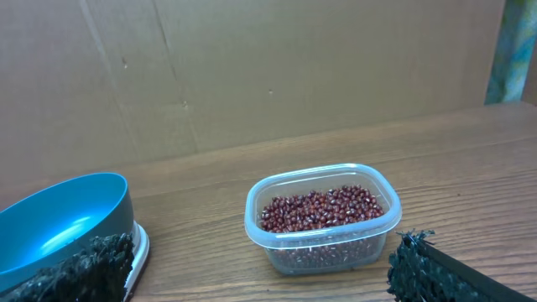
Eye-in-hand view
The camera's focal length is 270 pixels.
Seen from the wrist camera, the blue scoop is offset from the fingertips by 10 inches left.
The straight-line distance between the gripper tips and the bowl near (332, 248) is 8 inches.
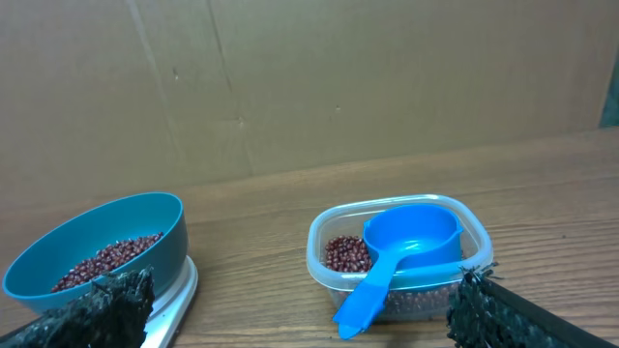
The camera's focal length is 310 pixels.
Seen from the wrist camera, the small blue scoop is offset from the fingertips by 4 inches right.
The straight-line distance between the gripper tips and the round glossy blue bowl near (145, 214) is 15 inches.
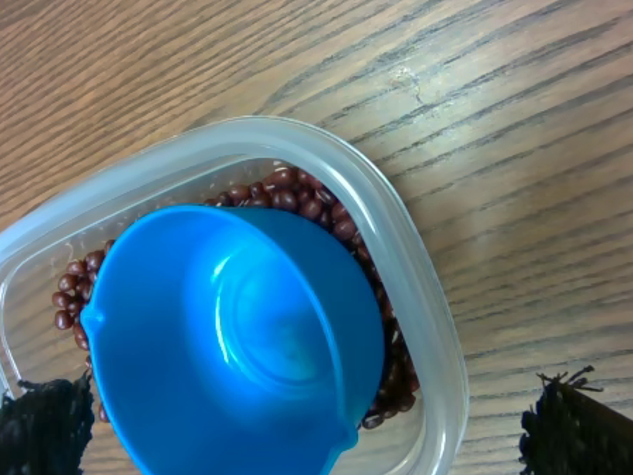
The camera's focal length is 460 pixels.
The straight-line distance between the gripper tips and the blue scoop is 3 inches.
